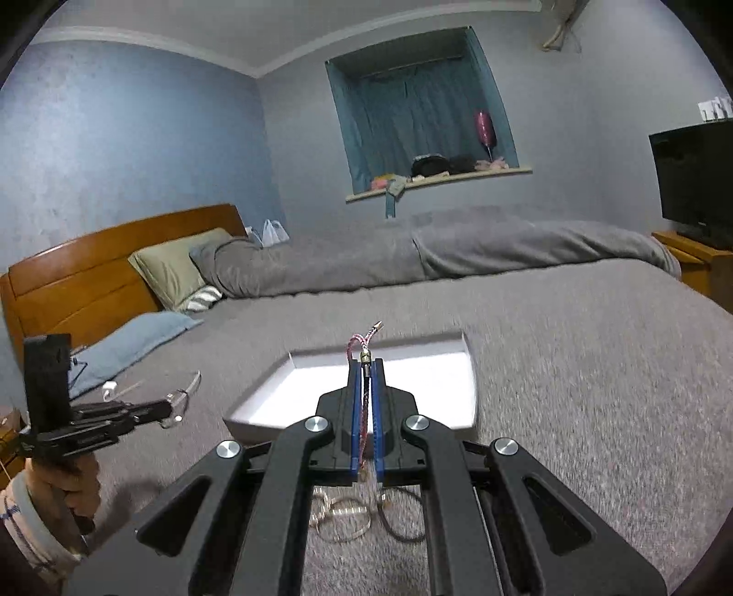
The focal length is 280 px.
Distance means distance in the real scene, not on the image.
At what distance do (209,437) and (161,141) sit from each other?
198.1 centimetres

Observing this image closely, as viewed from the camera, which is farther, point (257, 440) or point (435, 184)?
point (435, 184)

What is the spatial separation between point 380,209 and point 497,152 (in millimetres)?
1341

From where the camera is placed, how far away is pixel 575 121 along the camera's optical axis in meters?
1.495

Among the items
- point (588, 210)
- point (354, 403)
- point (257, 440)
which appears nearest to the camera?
point (354, 403)

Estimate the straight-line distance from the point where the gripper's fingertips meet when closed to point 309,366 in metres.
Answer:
0.362

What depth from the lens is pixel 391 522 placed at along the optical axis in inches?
6.66

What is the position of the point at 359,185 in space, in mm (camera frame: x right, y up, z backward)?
(-35, 1011, -2361)

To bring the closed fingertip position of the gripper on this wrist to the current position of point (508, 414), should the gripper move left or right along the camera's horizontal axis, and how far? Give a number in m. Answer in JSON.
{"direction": "right", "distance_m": 0.150}

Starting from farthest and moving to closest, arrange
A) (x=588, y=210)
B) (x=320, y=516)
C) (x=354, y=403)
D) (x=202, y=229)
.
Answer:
1. (x=588, y=210)
2. (x=202, y=229)
3. (x=320, y=516)
4. (x=354, y=403)

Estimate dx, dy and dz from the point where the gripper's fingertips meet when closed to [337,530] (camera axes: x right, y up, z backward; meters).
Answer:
(-0.022, -0.146, -0.039)

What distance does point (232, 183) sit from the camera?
1.953 m

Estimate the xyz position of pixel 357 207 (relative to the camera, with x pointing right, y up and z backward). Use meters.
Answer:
(-0.060, 0.826, -2.427)

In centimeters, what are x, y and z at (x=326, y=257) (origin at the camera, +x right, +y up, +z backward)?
(-13.7, 15.7, -102.1)

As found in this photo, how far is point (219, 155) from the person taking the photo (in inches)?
71.93

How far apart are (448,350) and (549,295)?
0.277 meters

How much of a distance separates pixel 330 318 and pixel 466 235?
0.452 meters

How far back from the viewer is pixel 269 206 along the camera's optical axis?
7.821 ft

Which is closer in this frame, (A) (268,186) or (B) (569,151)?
(B) (569,151)

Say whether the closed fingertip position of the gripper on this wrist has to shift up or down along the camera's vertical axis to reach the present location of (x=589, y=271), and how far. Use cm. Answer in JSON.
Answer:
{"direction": "up", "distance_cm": 10.7}

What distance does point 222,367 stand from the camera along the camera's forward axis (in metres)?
0.551

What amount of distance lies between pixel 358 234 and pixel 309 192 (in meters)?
1.399

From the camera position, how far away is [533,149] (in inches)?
69.29

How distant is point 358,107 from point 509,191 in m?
1.670

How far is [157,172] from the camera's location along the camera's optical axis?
132.3cm

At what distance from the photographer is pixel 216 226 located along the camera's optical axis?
5.593 ft

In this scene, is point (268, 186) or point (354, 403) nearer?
point (354, 403)
